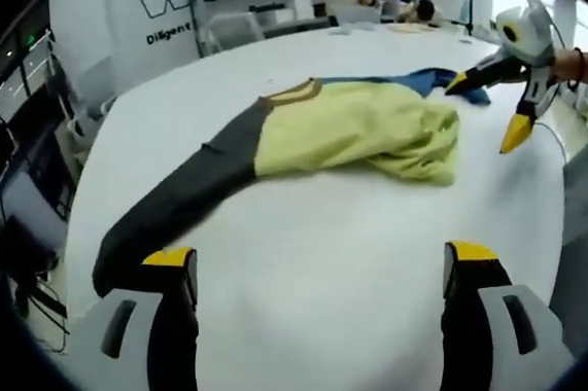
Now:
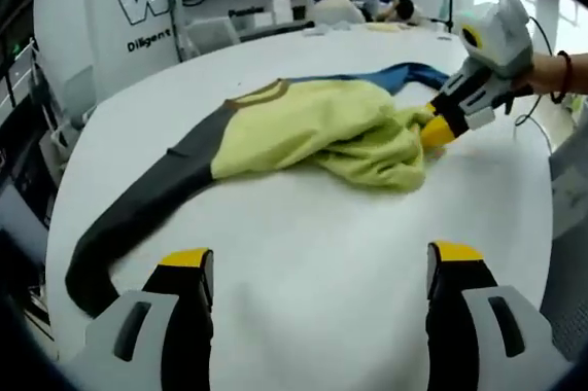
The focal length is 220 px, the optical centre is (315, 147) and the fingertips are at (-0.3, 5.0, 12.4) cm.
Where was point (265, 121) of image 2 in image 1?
[303, 121]
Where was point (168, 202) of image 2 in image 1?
[209, 197]
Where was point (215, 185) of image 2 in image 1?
[259, 182]
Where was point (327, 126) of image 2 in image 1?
[370, 129]
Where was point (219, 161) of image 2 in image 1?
[261, 158]
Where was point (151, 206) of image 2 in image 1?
[191, 201]
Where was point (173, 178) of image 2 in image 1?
[213, 174]
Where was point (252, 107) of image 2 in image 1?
[288, 106]
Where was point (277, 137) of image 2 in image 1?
[319, 137]
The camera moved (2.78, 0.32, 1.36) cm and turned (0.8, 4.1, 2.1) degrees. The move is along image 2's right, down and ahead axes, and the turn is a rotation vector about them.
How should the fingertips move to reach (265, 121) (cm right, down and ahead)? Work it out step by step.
Match in image 1: (303, 121)
Lens distortion: too large to triangulate
Estimated depth ≈ 29.7 cm
Right of the camera ≈ -7.0 cm
Down from the camera ≈ -3.6 cm
Offset = (right, down, depth) - fingertips = (-7.0, -3.6, 29.7) - (-0.3, 5.0, 12.4) = (-6.7, -8.6, 17.3) cm
Between the fingers? no
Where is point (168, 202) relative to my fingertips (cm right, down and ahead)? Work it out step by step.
Match in image 1: (209, 197)
Lens distortion: too large to triangulate
Estimated depth ≈ 17.9 cm
Right of the camera ≈ -14.8 cm
Down from the camera ≈ 5.5 cm
Offset = (right, down, depth) - fingertips = (-14.8, 5.5, 17.9) - (-0.3, 5.0, 12.4) = (-14.5, 0.5, 5.5) cm
Between the fingers? no
